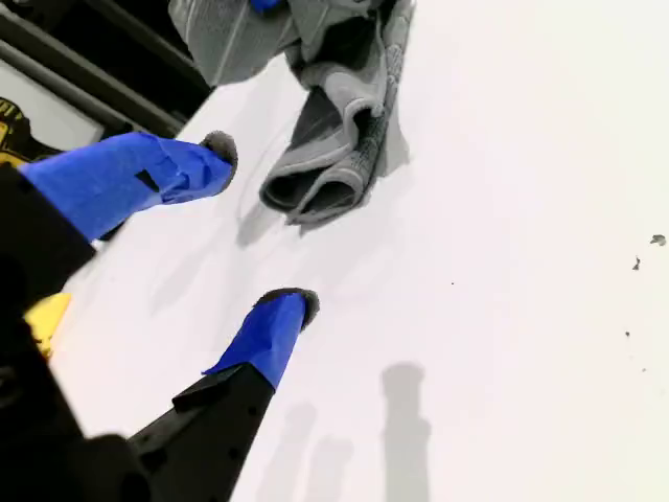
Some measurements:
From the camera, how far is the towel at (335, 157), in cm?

The camera is 26.9 centimetres from the towel at (335, 157).

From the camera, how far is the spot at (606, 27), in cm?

The camera is 19.2 centimetres from the spot at (606, 27).

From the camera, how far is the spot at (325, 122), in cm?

The camera is 29.7 centimetres from the spot at (325, 122).

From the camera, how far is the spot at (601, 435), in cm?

The camera is 12.8 centimetres from the spot at (601, 435).

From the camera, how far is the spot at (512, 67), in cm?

The camera is 22.7 centimetres from the spot at (512, 67).

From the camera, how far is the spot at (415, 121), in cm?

The camera is 26.9 centimetres from the spot at (415, 121).

